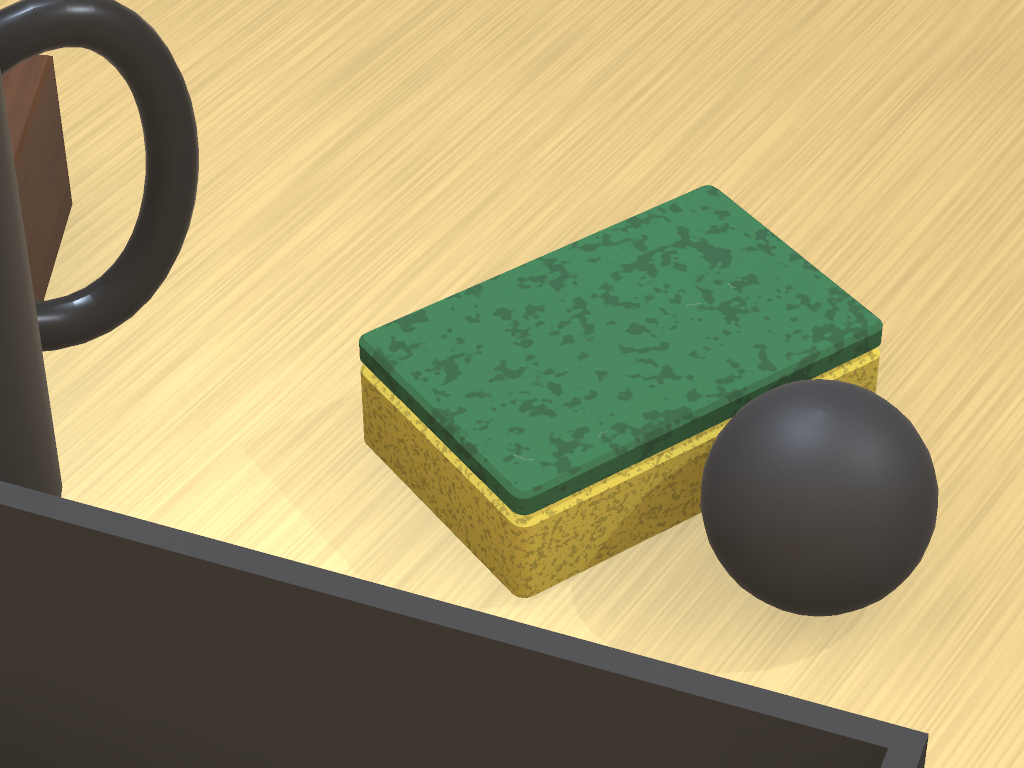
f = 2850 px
Measured from the camera, the sponge located at 600,382 is 0.531 m away.
The photo places the ball located at 819,497 at a depth of 0.495 m.
The depth offset of the point at 625,387 relative to the point at 344,666 is 0.097 m.
The estimated depth of the point at 675,24 from the camera is 0.671 m.
Taking the point at 409,722 as the reference, the point at 671,143 is farther away by 0.200 m.
From the sponge located at 600,382 to the ball located at 819,497 it is 0.055 m.
Relative to the camera, the point at 105,685 sits at a depth of 0.458 m.
The point at 335,48 appears at a camera distance of 0.664 m.
